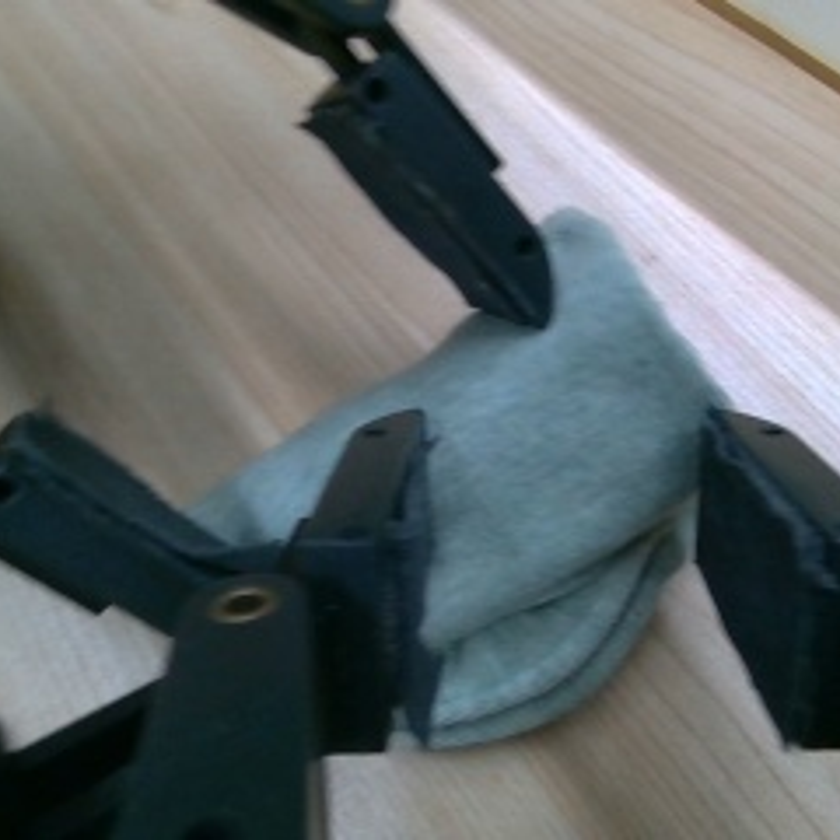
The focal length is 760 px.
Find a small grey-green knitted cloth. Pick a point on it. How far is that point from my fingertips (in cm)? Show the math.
Where the fingertips would meet: at (559, 464), depth: about 11.2 cm
Small grey-green knitted cloth: at (565, 407), depth: about 9.9 cm
Ahead = object depth - fingertip depth = 9.9 - 11.2 = -1.3 cm
Right of the fingertips: about 0.0 cm
Down from the fingertips: about -0.8 cm
Total distance = sqrt(ahead^2 + right^2 + down^2) = sqrt((-1.3)^2 + 0.0^2 + (-0.8)^2) = 1.5 cm
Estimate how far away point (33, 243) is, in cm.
16.3
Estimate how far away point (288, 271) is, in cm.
15.4
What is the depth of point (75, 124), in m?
0.176
